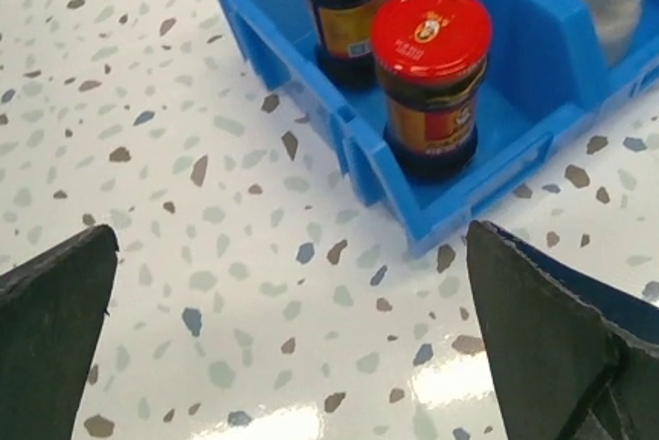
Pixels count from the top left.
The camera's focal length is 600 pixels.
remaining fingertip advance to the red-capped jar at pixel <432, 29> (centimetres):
18
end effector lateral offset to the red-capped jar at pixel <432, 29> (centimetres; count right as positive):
7
